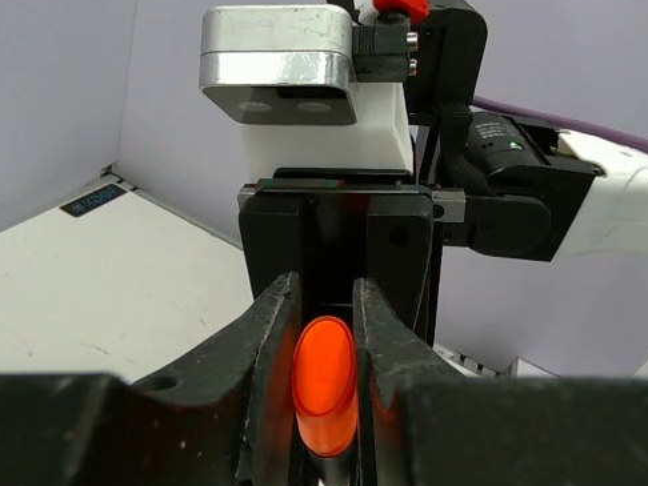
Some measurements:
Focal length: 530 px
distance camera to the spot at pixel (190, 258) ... 73.8 centimetres.
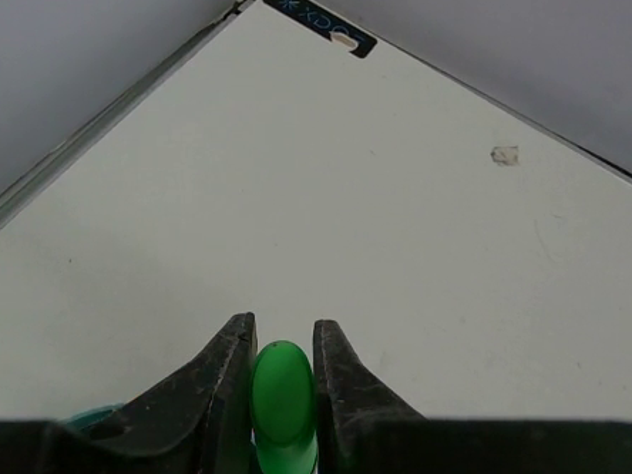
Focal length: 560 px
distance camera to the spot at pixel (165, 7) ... 46.8 centimetres.
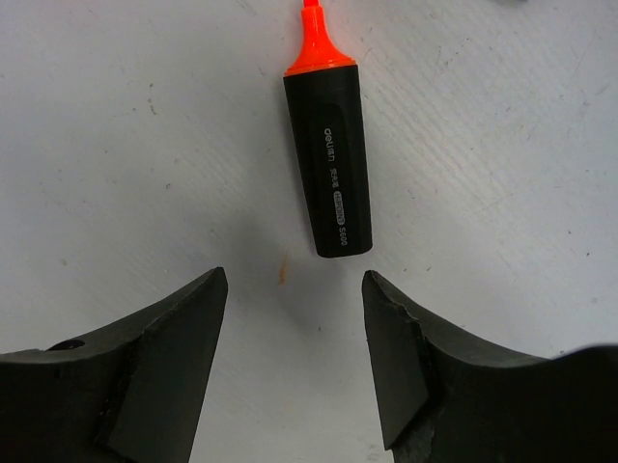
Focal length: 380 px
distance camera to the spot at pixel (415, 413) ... 7.9 centimetres.
